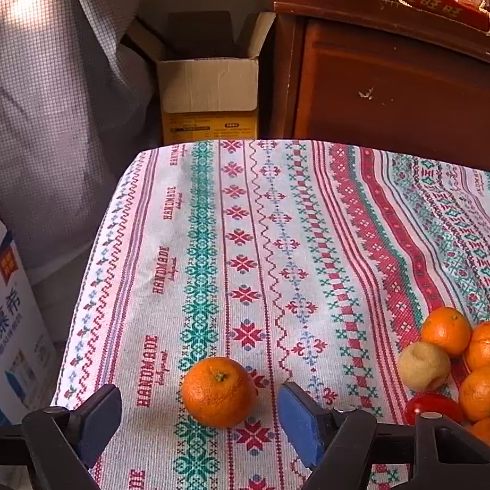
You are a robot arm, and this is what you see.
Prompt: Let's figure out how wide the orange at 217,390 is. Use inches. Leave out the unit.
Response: 1.2

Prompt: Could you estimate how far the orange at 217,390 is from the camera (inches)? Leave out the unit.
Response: 6.1

